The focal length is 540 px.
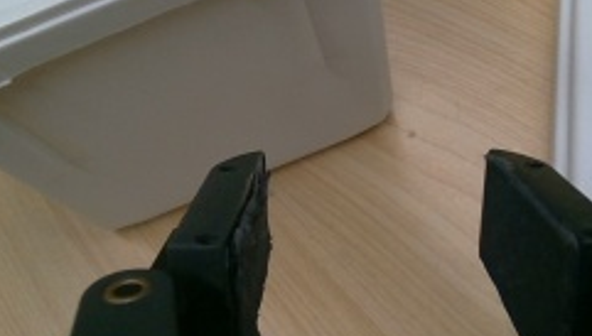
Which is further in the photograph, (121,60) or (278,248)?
(278,248)

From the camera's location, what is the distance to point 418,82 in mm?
262

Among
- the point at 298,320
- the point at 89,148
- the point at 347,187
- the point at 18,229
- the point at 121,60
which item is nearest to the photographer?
the point at 121,60

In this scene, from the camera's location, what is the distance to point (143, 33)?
0.162 meters

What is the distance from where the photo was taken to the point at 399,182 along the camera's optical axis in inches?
9.40

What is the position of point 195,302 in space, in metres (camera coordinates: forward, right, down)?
(0.074, -0.014, 0.018)

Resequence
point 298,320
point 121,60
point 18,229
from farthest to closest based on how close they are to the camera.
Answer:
point 18,229, point 298,320, point 121,60

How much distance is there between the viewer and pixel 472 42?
264 mm

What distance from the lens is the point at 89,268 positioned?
0.261m

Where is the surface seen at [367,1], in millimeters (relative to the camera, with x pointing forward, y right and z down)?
(181, 25, -58)

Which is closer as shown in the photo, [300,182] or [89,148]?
[89,148]

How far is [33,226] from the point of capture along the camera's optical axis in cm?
28.3

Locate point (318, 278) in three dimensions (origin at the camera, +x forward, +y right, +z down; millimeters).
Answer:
(228, 10, 47)

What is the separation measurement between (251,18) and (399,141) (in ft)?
0.350

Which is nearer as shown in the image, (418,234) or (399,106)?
(418,234)

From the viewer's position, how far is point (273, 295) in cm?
23.0

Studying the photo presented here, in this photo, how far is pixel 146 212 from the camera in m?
0.250

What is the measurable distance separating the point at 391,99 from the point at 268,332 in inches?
4.57

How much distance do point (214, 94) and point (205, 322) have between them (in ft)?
0.429

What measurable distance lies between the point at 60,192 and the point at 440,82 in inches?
6.98

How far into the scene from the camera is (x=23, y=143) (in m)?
0.188

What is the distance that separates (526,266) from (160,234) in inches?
8.02

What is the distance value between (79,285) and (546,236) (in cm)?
23.4
